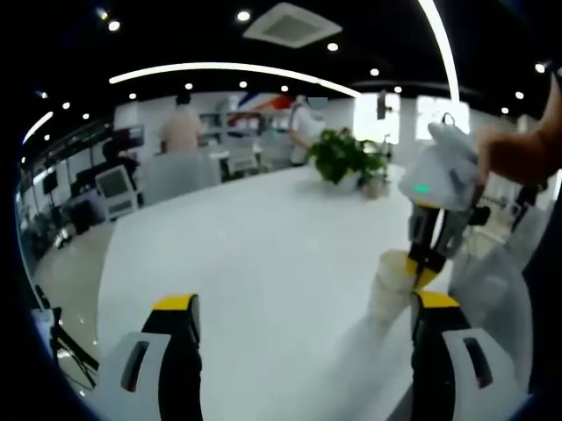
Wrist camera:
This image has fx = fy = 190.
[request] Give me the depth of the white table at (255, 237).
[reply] 53.7 centimetres
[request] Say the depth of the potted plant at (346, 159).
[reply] 76.7 centimetres
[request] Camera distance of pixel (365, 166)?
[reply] 80.1 centimetres
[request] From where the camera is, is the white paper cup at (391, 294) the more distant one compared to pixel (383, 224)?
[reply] No
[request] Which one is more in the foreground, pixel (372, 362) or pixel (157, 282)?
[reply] Pixel (372, 362)
